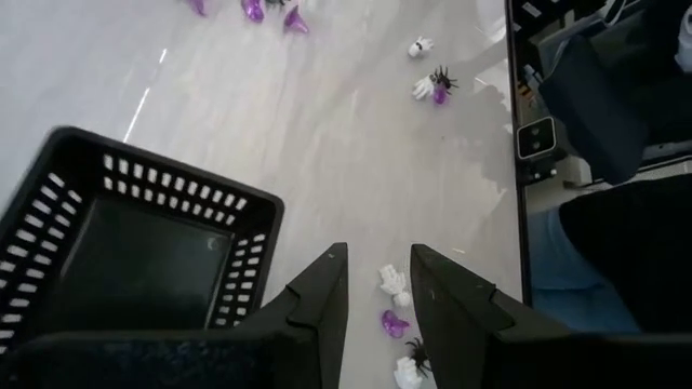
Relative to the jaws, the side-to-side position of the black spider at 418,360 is 4.6 cm right.
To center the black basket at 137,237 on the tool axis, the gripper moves 13.6 cm left and 3.7 cm down.
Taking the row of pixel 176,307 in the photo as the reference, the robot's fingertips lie above it.
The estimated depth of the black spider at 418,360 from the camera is 28.0 cm.
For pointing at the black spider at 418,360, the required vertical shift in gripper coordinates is down.
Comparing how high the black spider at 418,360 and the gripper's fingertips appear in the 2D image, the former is lower.
